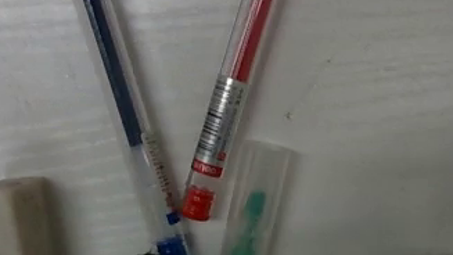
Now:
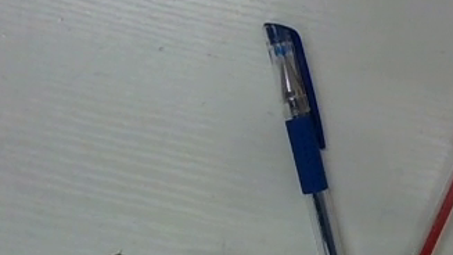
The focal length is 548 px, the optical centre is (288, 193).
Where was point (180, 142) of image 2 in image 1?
out of view
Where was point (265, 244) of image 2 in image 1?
[73, 76]
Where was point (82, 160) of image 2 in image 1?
out of view
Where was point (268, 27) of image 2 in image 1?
out of view
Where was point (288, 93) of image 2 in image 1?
out of view
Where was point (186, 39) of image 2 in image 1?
out of view
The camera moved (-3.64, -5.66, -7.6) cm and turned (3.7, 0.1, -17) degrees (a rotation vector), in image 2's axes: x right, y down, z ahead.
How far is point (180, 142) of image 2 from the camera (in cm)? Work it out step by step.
Match in image 1: out of view, so can't triangulate
Depth by eye ≈ 21.4 cm
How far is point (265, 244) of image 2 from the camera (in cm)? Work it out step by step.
Match in image 1: (73, 76)
Lens distortion: small
Without the rotation = (73, 76) rotated by (-3.7, -0.1, 17) degrees = (113, 55)
Parallax in y = 55 − 244 = -189 px
Pixels from centre = 55 − 193 = -138 px
Depth = (focal length × move down − pixels from centre × move ahead) ÷ parallax = (548 × (-5.66) − (-138) × (-7.6)) ÷ (-189) = (-3101.68 − 1048.8) ÷ (-189) = -4150.48 ÷ (-189) = 22.0 cm
